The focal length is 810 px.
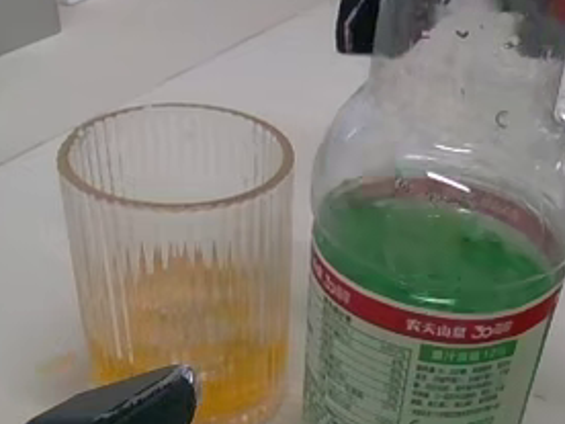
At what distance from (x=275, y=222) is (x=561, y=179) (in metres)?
0.10

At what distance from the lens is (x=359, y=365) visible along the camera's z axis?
19.7 centimetres

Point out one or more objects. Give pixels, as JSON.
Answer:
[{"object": "glass", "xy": [179, 267]}]

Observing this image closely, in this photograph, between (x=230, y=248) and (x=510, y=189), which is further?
(x=230, y=248)

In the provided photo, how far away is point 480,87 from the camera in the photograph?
0.17 metres

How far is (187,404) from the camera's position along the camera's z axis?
96mm

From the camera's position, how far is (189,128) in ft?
0.91

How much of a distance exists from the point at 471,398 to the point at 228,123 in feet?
0.42

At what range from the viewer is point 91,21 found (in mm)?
620

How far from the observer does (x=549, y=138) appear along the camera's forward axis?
0.586 feet

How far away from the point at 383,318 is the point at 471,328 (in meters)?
0.02

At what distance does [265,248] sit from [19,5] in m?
0.37

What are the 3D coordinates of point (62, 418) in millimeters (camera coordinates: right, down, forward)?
(-20, 19, 77)

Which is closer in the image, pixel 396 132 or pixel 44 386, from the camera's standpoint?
pixel 396 132

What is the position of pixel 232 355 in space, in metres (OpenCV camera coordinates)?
(-0.016, 0.046, 0.264)

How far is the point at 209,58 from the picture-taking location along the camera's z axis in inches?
22.90

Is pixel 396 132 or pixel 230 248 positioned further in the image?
pixel 230 248

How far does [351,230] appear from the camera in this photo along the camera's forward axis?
18.7cm
